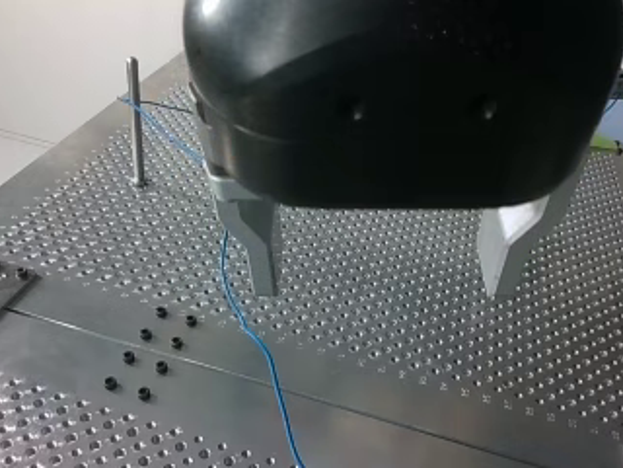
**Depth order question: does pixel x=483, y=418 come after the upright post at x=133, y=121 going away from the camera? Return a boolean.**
false

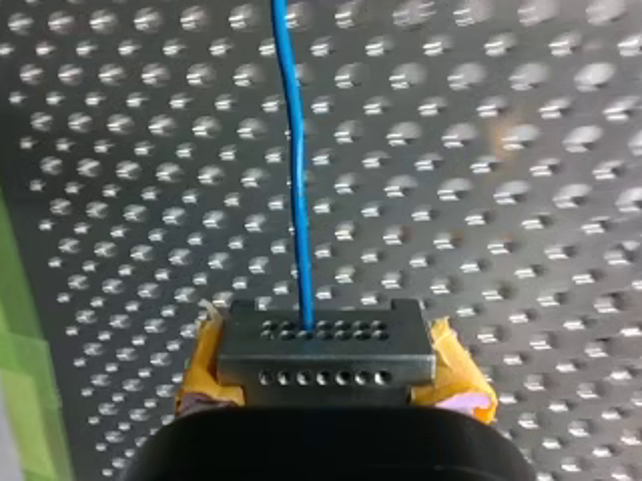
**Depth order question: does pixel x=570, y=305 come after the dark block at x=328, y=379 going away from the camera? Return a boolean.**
true

